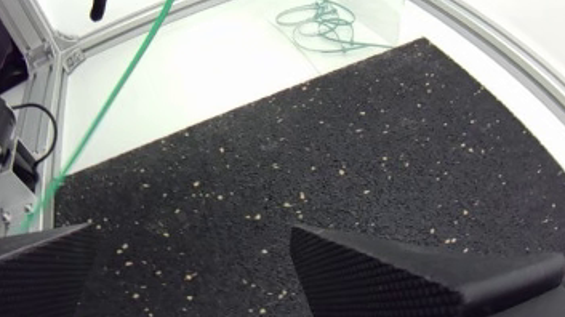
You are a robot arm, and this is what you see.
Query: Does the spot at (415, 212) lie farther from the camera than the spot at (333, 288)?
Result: yes
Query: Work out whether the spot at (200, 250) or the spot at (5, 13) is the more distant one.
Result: the spot at (5, 13)
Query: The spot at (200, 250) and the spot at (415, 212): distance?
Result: ~21.6 cm
